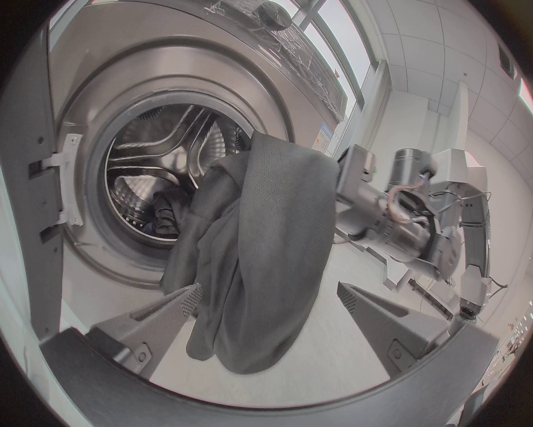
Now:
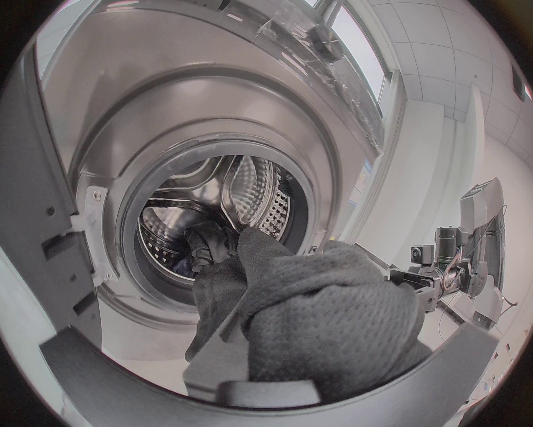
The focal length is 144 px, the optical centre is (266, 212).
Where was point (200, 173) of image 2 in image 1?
[168, 141]
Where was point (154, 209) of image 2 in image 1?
[126, 180]
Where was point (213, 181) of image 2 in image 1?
[181, 149]
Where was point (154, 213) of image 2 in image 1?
[127, 185]
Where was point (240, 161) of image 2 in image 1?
[207, 132]
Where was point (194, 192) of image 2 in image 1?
[163, 159]
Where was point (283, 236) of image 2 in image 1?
hidden
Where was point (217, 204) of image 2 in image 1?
[186, 173]
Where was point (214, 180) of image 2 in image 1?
[182, 148]
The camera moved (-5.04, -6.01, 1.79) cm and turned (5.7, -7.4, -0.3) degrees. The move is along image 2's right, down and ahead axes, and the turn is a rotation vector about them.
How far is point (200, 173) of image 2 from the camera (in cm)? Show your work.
In image 1: (168, 141)
Lens distortion: too large to triangulate
Depth ≈ 38.0 cm
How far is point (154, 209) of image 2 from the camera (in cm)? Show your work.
In image 1: (126, 180)
Lens distortion: too large to triangulate
Depth ≈ 36.8 cm
